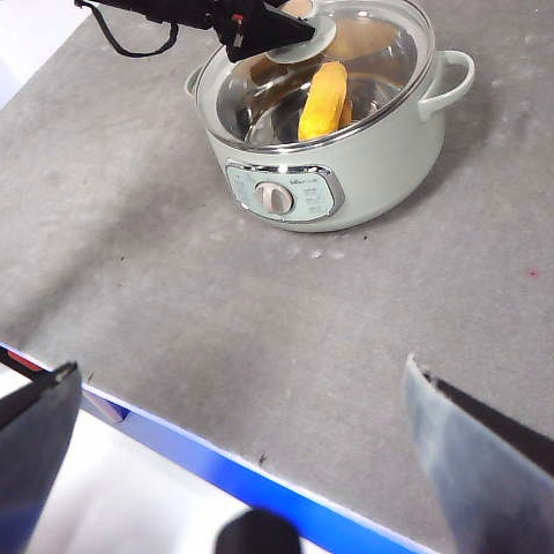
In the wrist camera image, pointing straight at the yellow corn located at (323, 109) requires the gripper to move up.
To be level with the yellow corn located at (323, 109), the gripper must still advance 41 centimeters.
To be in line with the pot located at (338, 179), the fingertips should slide 8 centimeters right.
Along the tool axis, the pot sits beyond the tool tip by 36 centimeters.
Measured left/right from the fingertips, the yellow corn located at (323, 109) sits 7 centimeters right.
